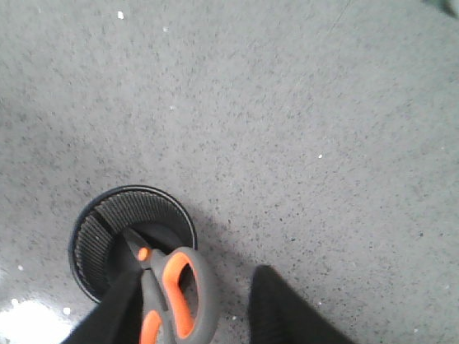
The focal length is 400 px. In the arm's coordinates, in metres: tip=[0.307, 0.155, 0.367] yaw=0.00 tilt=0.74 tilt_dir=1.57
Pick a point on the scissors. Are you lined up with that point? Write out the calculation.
Scissors: at (172, 313)
Spot straight below the gripper: (201, 316)
Offset right in the picture ~ -0.015 m
Offset up in the picture ~ 0.004 m
Picture right, in the arm's axes = (cos(yaw), sin(yaw)) = (cos(0.00), sin(0.00)) = (1.000, 0.000)
Picture up, in the arm's axes = (-sin(yaw), cos(yaw)) = (0.000, 1.000)
Move = offset right * picture right + offset up * picture up = -0.015 * (1.000, 0.000) + 0.004 * (0.000, 1.000) = (-0.015, 0.004) m
Target = tip + move = (0.307, 0.155) + (-0.015, 0.004) = (0.292, 0.159) m
Distance to move = sqrt((-0.015)**2 + 0.004**2) = 0.016 m
Lined up (within 0.02 m)? 0.016 < 0.02, so yes
